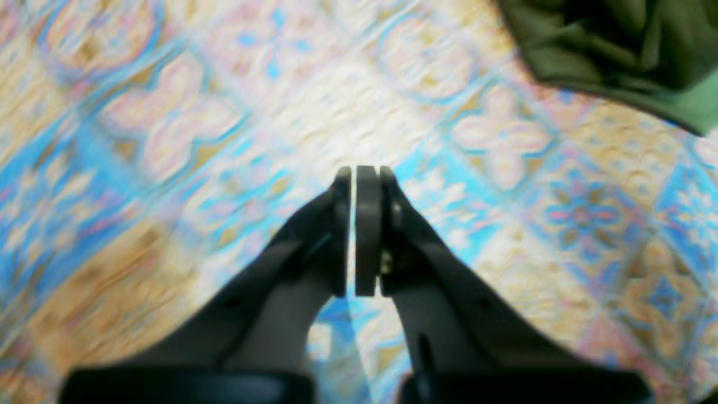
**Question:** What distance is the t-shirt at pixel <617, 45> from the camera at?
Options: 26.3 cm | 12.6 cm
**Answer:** 26.3 cm

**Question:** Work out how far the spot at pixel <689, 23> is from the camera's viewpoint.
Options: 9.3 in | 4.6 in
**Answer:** 9.3 in

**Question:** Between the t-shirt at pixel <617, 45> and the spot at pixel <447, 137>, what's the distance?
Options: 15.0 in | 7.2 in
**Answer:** 7.2 in

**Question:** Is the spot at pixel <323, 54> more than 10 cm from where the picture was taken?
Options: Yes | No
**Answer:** Yes

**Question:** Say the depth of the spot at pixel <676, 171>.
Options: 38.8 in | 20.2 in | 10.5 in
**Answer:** 10.5 in

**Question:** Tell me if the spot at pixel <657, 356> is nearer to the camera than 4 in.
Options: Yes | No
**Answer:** No

